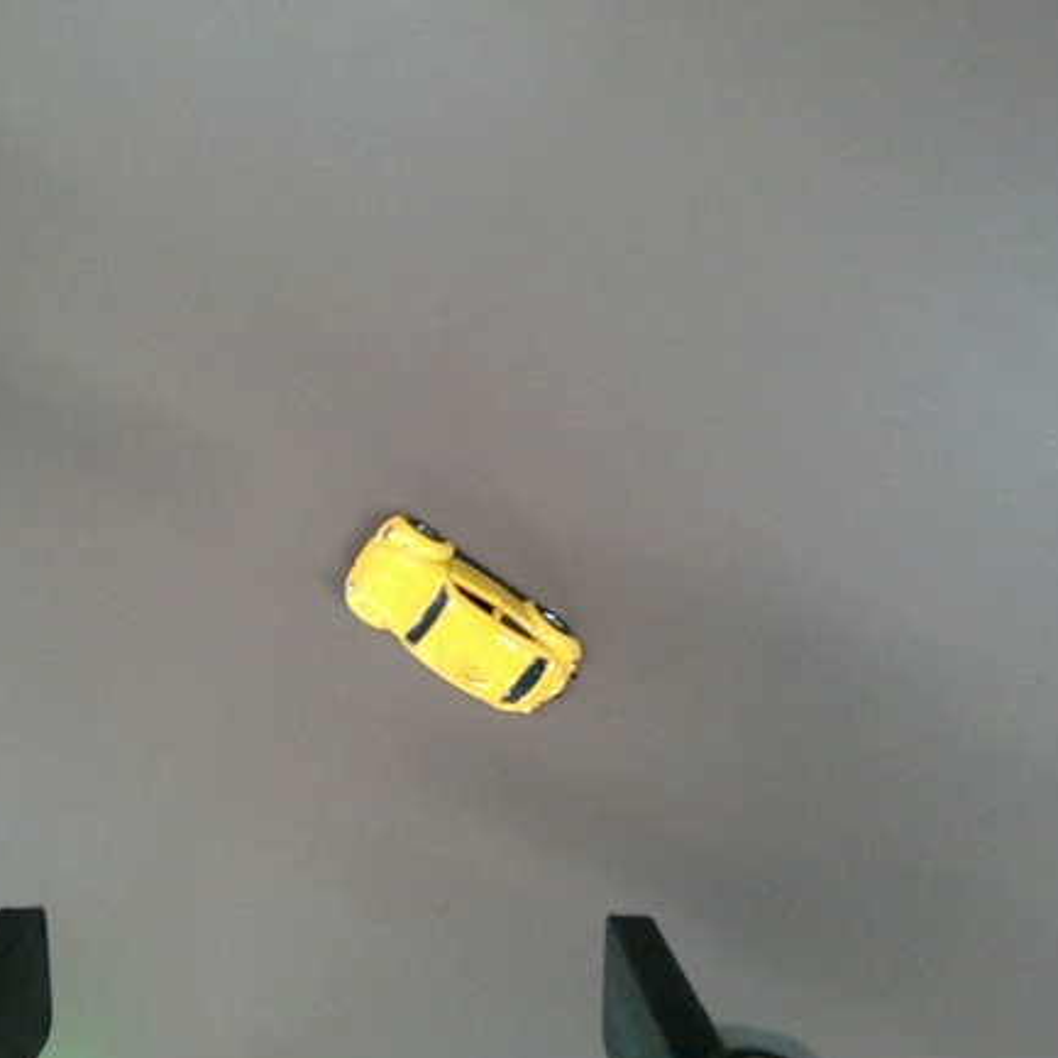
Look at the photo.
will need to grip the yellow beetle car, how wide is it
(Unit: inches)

1.9 in

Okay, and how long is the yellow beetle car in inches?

4.1 in

